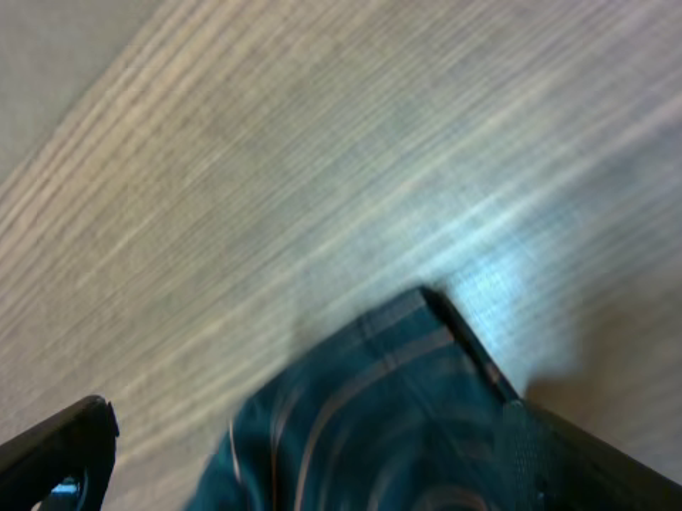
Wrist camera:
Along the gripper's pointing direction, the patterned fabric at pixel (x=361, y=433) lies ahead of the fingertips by 0.032 meters.
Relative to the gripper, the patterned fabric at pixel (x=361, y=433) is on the right.
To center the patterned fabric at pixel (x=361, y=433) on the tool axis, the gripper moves 0.017 meters right and 0.036 meters down.
